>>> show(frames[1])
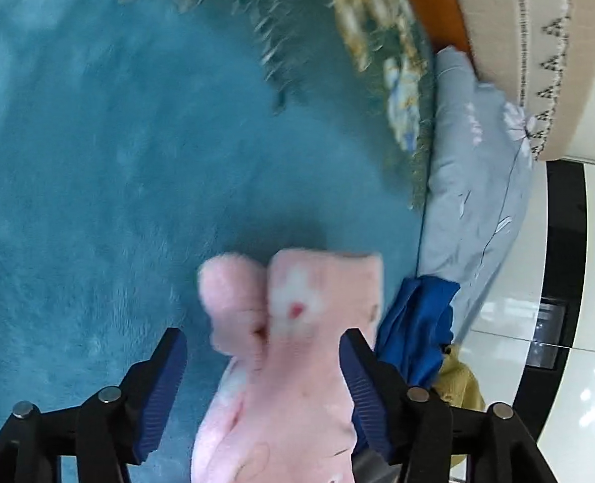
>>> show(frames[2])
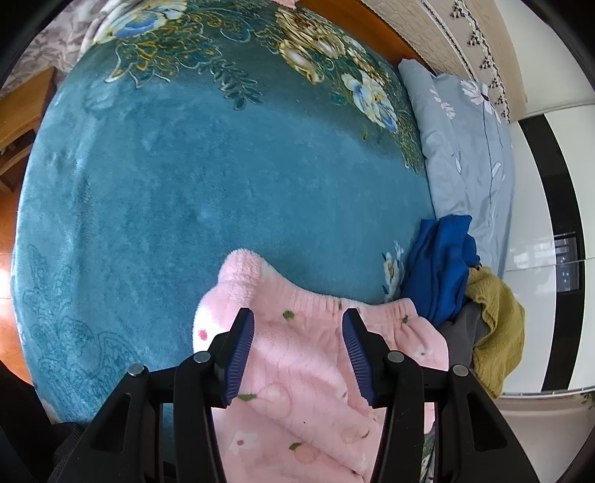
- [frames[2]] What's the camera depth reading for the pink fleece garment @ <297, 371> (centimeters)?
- 16.6 centimeters
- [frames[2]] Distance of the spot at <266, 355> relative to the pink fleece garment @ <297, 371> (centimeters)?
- 3.0 centimeters
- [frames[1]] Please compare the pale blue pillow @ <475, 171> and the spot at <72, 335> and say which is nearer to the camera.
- The spot at <72, 335>
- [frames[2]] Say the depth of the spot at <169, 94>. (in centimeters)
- 16.9 centimeters
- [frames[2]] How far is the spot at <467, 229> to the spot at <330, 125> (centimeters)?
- 40.9 centimeters
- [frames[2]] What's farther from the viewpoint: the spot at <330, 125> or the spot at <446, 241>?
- The spot at <446, 241>
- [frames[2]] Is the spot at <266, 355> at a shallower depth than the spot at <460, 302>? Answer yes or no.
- Yes
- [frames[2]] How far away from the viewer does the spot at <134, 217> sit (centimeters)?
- 15.0 centimeters
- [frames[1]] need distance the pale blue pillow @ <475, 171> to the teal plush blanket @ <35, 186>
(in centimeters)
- 93.3 centimeters
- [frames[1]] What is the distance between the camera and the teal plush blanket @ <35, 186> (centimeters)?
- 7.7 centimeters
